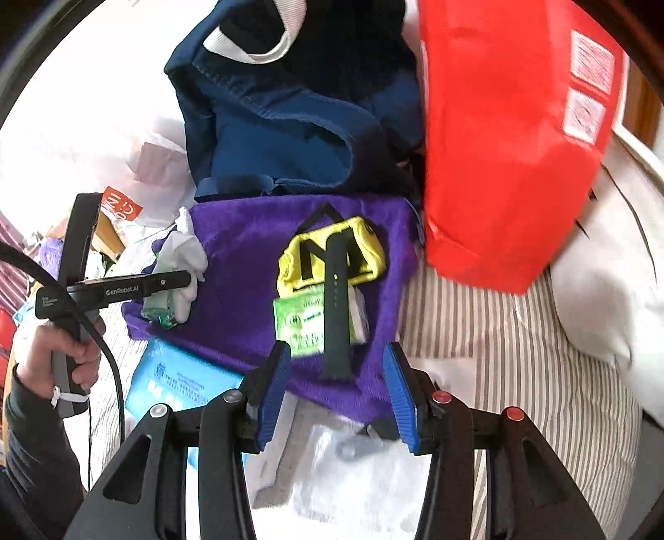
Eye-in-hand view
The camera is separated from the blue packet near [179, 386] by 162 mm.
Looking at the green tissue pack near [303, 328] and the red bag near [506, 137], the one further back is the green tissue pack.
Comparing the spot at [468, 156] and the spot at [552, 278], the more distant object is the spot at [552, 278].
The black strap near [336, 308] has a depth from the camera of 205 mm.
